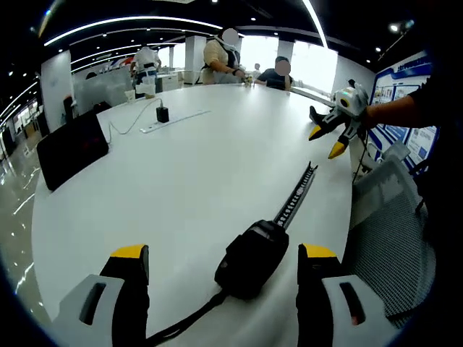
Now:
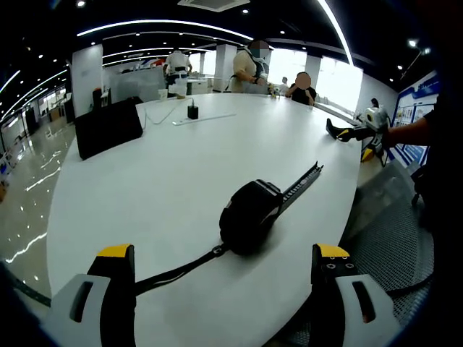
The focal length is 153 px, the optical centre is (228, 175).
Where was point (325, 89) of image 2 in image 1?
[299, 72]
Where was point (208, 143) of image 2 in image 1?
[182, 152]
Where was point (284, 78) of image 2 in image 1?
[257, 64]
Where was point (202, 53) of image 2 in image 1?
[171, 46]
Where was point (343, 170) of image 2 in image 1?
[335, 164]
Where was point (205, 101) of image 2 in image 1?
[176, 99]
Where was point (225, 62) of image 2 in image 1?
[195, 53]
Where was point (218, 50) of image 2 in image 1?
[187, 43]
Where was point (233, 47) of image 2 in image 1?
[202, 38]
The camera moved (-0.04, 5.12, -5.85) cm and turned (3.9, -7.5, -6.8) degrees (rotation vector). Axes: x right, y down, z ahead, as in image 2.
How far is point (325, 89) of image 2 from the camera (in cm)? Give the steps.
Match in image 1: (299, 72)
Lens distortion: too large to triangulate
Estimated depth ≈ 383.7 cm
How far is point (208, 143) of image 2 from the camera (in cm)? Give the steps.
Match in image 1: (182, 152)
Lens distortion: small
Without the rotation = (182, 152) rotated by (-3.9, 7.5, 6.8) degrees = (206, 159)
Parallax in y = 159 − 143 = 16 px
Pixels from centre = 159 − 175 = -16 px
Depth = (focal length × move down − pixels from centre × move ahead) ÷ parallax = (153 × 5.12 − (-16) × (-5.85)) ÷ 16 = (783.36 − 93.6) ÷ 16 = 689.76 ÷ 16 = 43.1 cm
